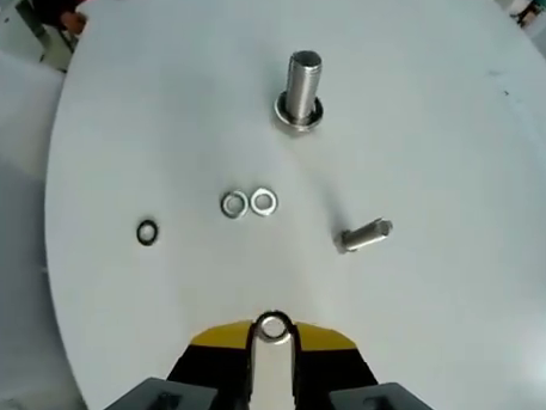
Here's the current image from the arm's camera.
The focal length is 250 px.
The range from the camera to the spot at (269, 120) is 19.0 cm.
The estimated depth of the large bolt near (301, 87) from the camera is 14.1 cm.
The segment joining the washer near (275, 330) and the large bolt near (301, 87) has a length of 13.7 cm.
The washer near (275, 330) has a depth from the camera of 12.0 cm.
